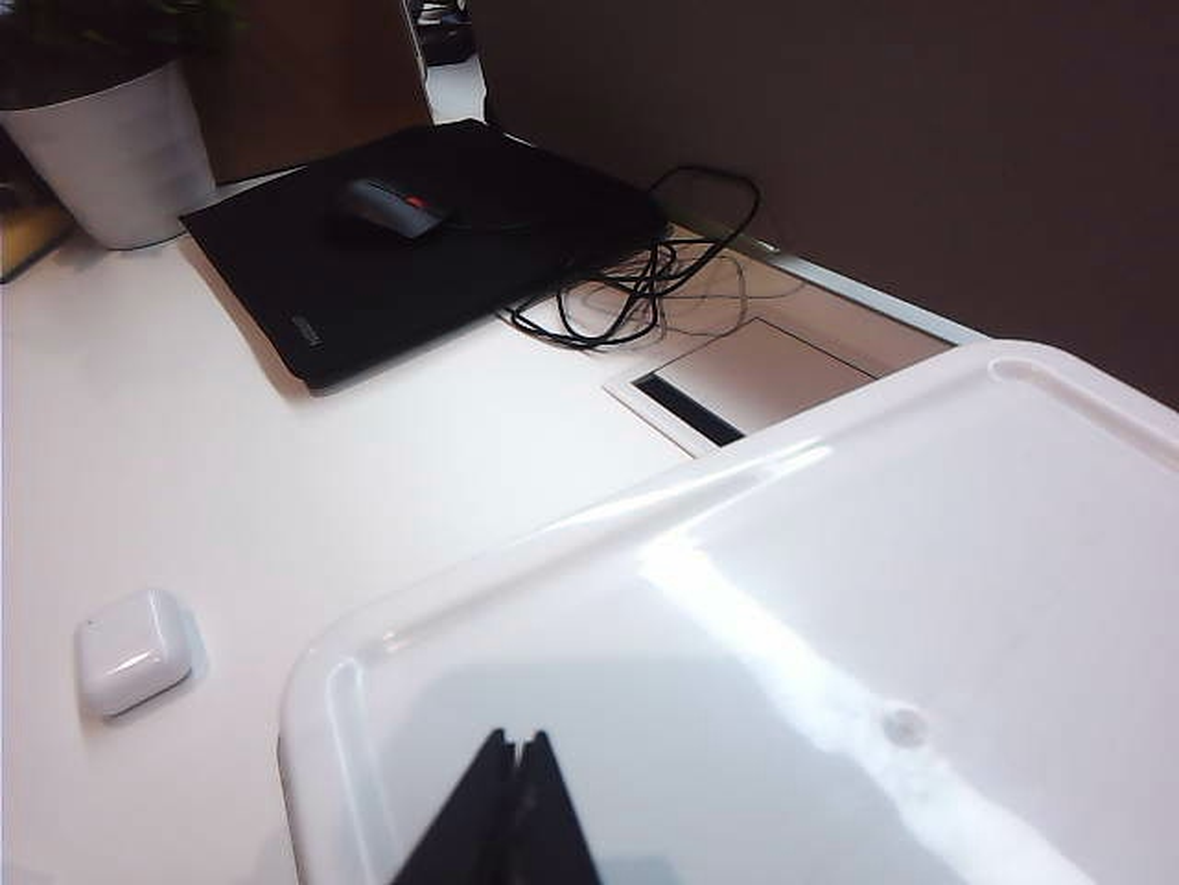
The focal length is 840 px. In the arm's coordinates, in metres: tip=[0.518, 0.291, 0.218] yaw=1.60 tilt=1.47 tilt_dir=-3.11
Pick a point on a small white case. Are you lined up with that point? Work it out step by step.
Small white case: at (133, 649)
Where the gripper would land if lowered vertically: below the image
Offset right in the image ≈ -0.209 m
Offset up in the image ≈ 0.169 m
Image right, in the arm's axes = (cos(yaw), sin(yaw)) = (cos(1.60), sin(1.60)) = (-0.029, 1.000)
Image up, in the arm's axes = (-sin(yaw), cos(yaw)) = (-1.000, -0.029)
Move = offset right × image right + offset up × image up = -0.209 × (-0.029, 1.000) + 0.169 × (-1.000, -0.029) = (-0.163, -0.214) m
Target = tip + move = (0.518, 0.291) + (-0.163, -0.214) = (0.355, 0.077) m
Length of the move = √((-0.163)² + (-0.214)²) = 0.269 m
Lined up (within 0.02 m)? 0.269 ≥ 0.02, so no
